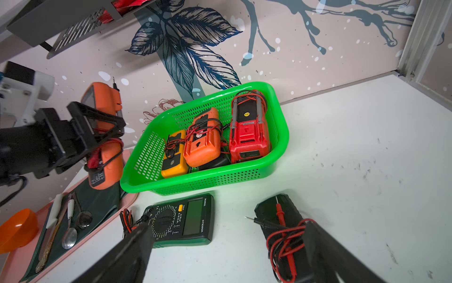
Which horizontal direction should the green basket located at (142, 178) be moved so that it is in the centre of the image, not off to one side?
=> Right.
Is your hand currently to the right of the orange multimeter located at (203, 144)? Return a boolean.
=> True
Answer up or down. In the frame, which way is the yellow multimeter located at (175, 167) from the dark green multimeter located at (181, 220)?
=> Up.
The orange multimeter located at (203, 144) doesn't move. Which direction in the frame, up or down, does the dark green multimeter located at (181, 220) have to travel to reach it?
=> Up.
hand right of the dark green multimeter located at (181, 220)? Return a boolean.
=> True
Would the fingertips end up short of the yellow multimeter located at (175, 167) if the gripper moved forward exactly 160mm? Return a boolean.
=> True
